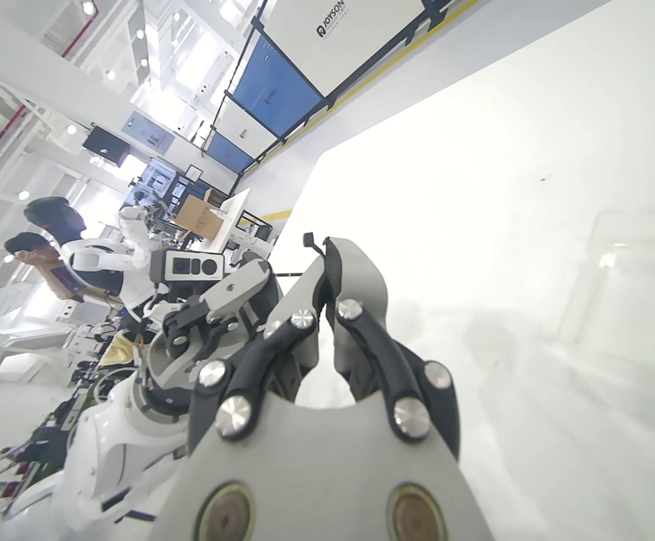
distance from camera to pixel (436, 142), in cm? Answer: It's about 35.8 cm away.
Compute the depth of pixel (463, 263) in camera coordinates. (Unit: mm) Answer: Pixel (463, 263) sits about 248 mm away.
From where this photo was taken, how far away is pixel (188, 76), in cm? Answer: It's roughly 419.1 cm from the lens.
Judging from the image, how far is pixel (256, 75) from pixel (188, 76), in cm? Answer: Around 241.8 cm, point to point.
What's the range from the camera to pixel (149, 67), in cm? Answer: 403.2 cm, roughly.
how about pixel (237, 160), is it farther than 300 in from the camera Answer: Nope.
